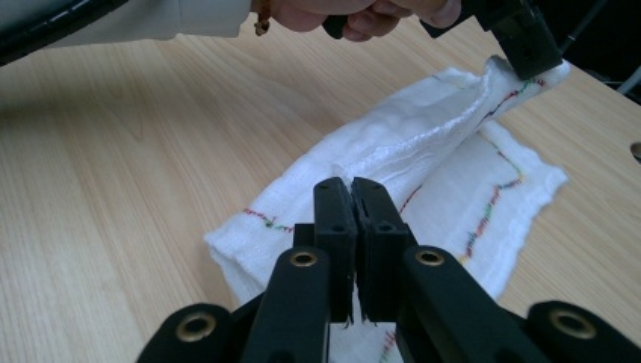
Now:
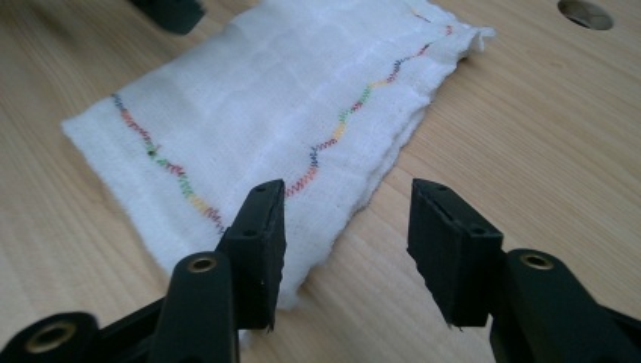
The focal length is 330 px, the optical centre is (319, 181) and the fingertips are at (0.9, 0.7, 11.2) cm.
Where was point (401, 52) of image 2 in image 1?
[497, 178]
